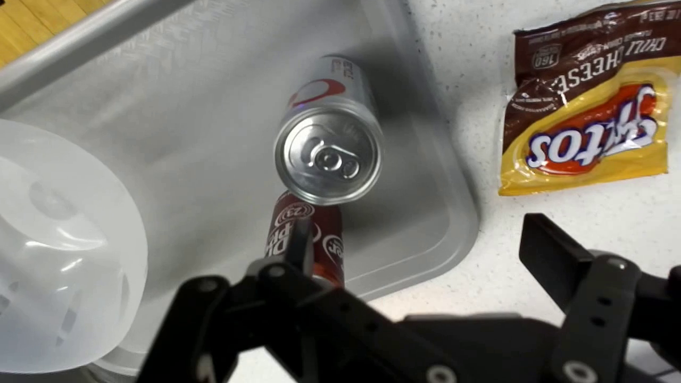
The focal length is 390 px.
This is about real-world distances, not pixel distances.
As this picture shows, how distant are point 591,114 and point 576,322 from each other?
0.763ft

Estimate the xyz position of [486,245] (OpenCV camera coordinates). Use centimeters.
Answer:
(13.2, 5.4, 36.1)

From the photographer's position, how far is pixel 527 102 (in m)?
0.268

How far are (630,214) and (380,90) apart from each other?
0.257 meters

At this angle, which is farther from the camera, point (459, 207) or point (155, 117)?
point (459, 207)

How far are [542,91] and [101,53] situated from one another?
0.298 meters

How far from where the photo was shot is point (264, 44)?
262mm

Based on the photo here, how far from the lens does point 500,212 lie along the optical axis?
0.341 meters

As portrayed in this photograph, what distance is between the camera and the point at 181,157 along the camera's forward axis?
0.303m

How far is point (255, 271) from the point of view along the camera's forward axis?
118 millimetres

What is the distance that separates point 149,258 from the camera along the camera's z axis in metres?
0.355

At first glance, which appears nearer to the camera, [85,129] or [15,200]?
[85,129]

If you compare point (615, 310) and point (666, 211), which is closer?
point (615, 310)

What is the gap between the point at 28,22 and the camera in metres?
1.056

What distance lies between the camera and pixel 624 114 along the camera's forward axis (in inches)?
10.67

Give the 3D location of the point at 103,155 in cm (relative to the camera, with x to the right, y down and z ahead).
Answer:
(-18.5, -2.5, 29.9)

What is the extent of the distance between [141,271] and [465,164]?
25.3 centimetres

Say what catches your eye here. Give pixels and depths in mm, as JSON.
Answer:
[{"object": "silver can", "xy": [329, 149], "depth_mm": 179}, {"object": "red can", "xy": [326, 229], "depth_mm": 273}]
